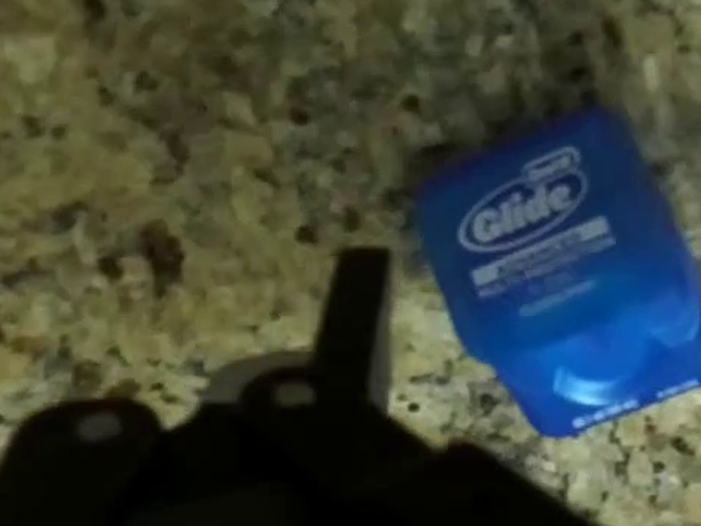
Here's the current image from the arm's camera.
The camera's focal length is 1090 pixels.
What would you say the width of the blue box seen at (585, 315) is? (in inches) 1.6 in
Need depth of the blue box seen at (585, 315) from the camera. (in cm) 18.0 cm
